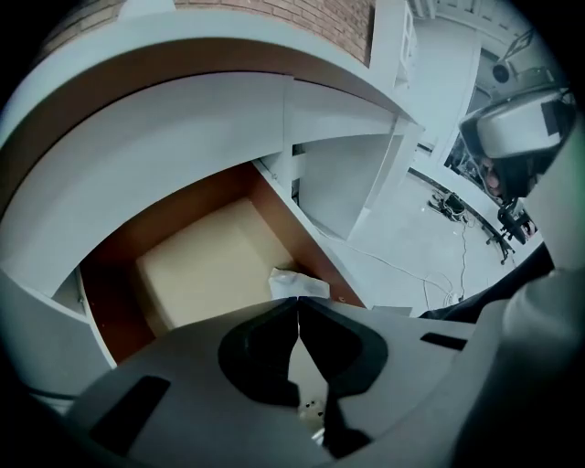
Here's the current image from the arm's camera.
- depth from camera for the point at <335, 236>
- 88.2 cm.
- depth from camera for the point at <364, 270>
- 76.7 cm.
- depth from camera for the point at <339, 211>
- 80.3 cm.
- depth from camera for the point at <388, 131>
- 35.1 cm.
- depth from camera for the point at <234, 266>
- 21.4 cm.
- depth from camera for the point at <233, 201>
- 25.2 cm.
